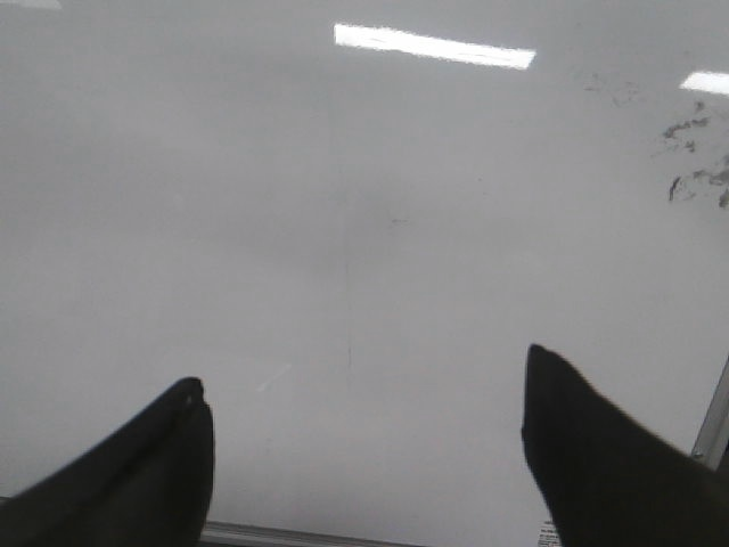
- What distance separates the spot at (x=486, y=308) from the camera?
- From the viewpoint of this photo, the spot at (x=486, y=308) is 357 millimeters away.
- Okay, the spot at (x=726, y=290) versus the spot at (x=231, y=481): which one's closer to the camera?
- Measured from the camera, the closer of the spot at (x=726, y=290) and the spot at (x=231, y=481) is the spot at (x=726, y=290).
- Is the spot at (x=513, y=336) farther from the camera than the spot at (x=550, y=394), or is it the other way around?
- In this photo, of the spot at (x=513, y=336) and the spot at (x=550, y=394), the more distant one is the spot at (x=513, y=336).
- From where this photo was taken, how far away is the spot at (x=248, y=391)?
- From the lens, the spot at (x=248, y=391) is about 384 millimeters away.
